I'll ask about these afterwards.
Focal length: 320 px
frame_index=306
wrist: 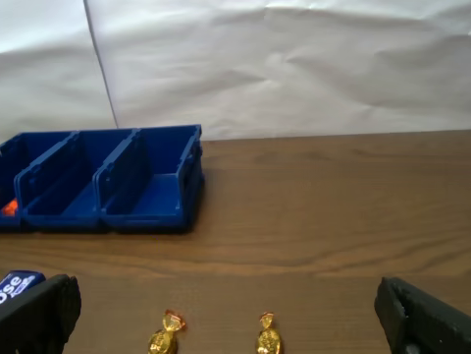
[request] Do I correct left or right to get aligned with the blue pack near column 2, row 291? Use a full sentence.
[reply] To line up with the blue pack near column 2, row 291, the gripper must shift left.
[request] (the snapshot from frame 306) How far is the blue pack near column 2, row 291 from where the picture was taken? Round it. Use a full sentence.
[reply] The blue pack near column 2, row 291 lies at roughly 12 in from the camera.
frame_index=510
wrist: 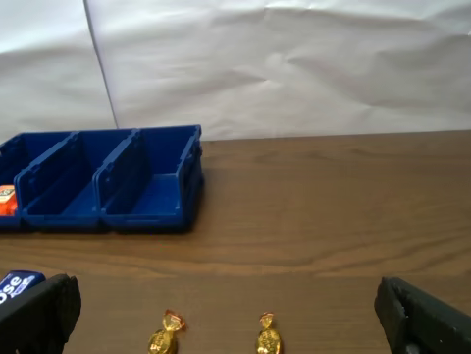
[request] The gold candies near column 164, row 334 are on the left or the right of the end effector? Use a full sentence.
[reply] Relative to my fingers, the gold candies near column 164, row 334 are on my left.
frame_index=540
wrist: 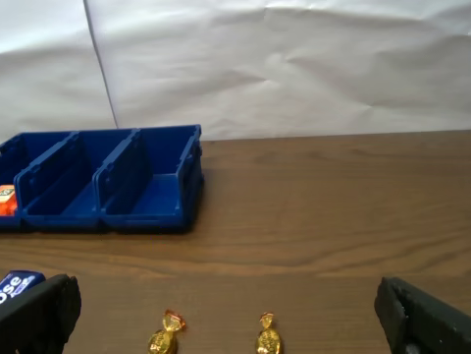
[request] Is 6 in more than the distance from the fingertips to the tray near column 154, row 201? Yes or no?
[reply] no
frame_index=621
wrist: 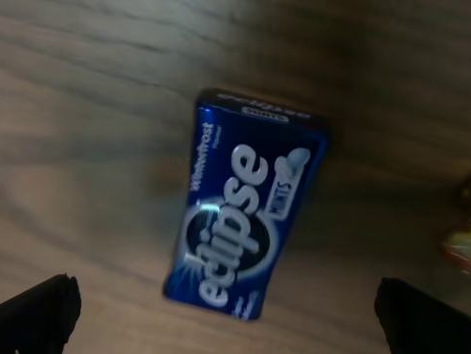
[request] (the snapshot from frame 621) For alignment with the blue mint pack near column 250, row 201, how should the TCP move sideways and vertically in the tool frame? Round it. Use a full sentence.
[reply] In the plane normal to the approach direction, the tool must move to align with the blue mint pack near column 250, row 201 by 0 in right and 1 in up.
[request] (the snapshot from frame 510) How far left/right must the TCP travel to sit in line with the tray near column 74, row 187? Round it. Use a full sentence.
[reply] To line the gripper up with the tray near column 74, row 187, it needs to move 9 in left.
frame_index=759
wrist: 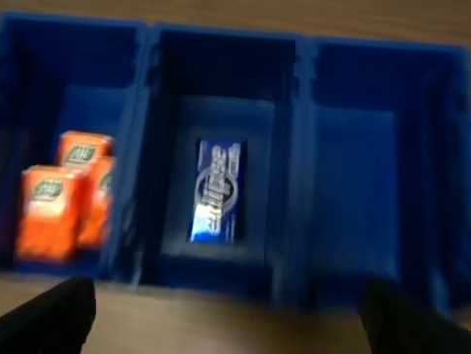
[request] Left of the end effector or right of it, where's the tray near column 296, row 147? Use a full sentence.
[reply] To center on the tray near column 296, row 147, the arm must translate right.
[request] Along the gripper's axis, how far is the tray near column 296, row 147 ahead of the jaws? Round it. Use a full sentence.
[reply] Looking down the gripper's axis, the fingertips are behind the tray near column 296, row 147 by 4 in.
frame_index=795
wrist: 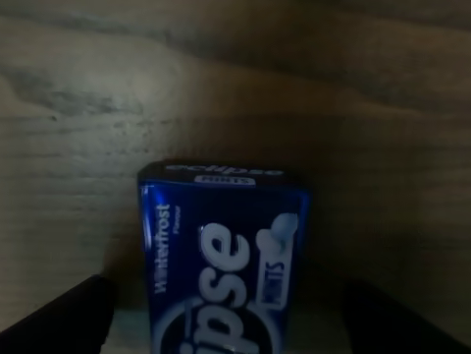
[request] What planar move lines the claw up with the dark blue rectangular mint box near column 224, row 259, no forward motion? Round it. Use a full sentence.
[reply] The lateral and vertical move bringing the gripper in line with the dark blue rectangular mint box near column 224, row 259 is 0 in left and 1 in up.
